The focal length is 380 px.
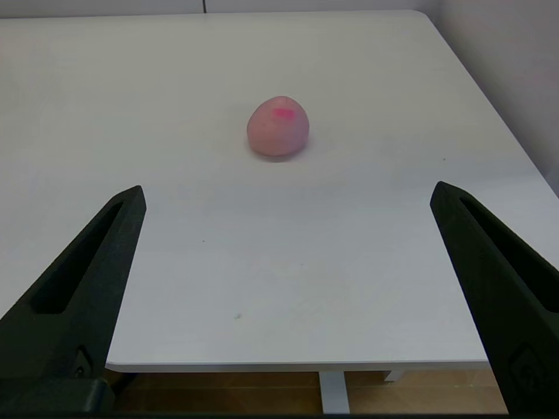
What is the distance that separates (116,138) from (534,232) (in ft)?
1.35

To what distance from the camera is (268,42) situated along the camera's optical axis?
0.57m

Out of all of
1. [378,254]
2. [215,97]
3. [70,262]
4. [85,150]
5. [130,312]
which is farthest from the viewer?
[215,97]

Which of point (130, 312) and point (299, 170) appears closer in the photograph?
point (130, 312)

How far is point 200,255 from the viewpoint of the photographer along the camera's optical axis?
30.1 centimetres

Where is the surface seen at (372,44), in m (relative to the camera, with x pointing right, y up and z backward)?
(0.136, 0.245, -0.568)

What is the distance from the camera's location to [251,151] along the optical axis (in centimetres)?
39.2

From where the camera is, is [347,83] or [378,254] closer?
[378,254]

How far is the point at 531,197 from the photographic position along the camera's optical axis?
1.182 ft

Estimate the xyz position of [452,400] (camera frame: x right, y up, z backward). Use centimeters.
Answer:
(40.1, -44.6, -90.0)

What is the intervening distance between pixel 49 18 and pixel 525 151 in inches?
29.22

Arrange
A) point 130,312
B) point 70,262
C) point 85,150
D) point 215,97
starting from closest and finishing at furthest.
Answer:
point 70,262 → point 130,312 → point 85,150 → point 215,97

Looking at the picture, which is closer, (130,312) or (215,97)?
(130,312)

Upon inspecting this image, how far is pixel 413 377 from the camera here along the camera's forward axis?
931mm

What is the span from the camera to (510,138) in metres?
0.42

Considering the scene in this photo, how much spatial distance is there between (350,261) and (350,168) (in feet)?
0.36

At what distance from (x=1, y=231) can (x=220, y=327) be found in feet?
0.71

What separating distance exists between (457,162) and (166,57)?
0.41 m

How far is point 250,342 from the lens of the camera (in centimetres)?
25.5

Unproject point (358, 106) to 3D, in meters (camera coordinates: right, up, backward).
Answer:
(0.093, 0.122, -0.454)

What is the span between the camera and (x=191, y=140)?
402 mm

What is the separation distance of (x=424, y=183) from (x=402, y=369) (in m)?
0.18

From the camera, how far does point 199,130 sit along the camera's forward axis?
415 millimetres
